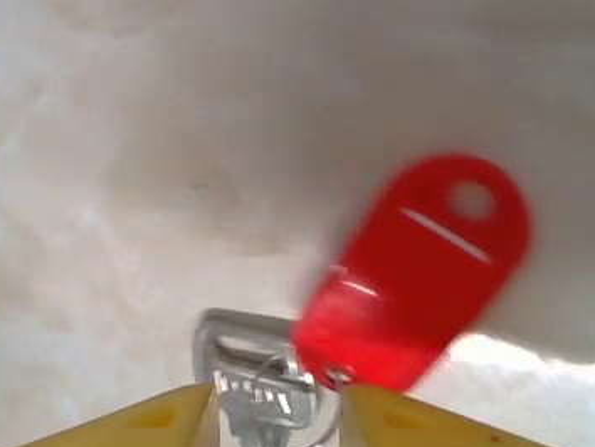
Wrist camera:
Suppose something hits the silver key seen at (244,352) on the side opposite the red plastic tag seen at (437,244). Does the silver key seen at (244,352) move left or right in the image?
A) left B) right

B) right

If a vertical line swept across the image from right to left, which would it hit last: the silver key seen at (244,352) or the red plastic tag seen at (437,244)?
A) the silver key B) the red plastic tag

A) the silver key

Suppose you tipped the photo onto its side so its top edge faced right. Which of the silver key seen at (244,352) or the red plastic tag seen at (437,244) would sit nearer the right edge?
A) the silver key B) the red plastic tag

B) the red plastic tag

